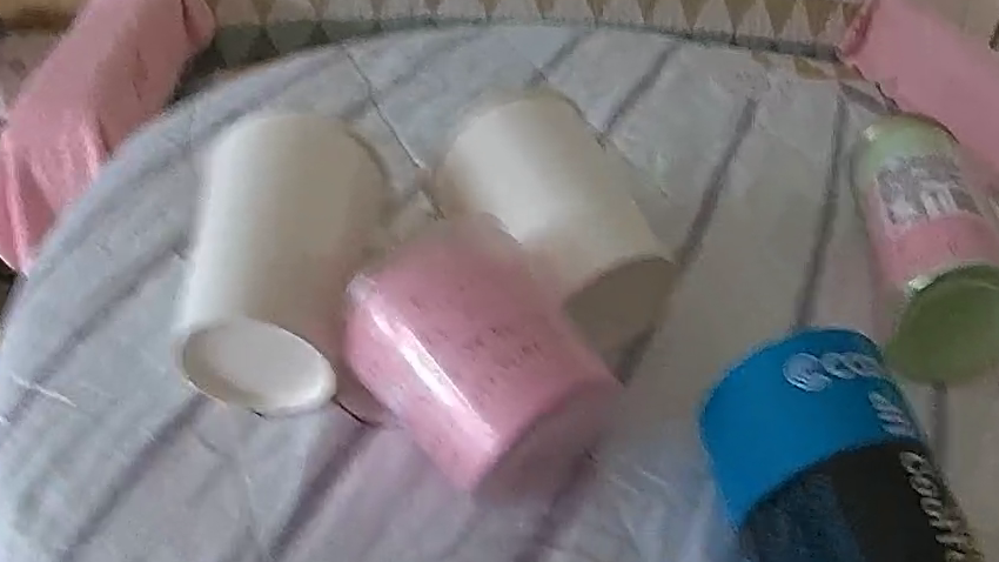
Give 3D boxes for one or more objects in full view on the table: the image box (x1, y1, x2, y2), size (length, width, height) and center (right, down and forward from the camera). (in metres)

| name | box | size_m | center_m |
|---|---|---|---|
| pink cup | [346, 219, 619, 491] | [0.067, 0.053, 0.056] | [-0.008, 0.030, 0.209] |

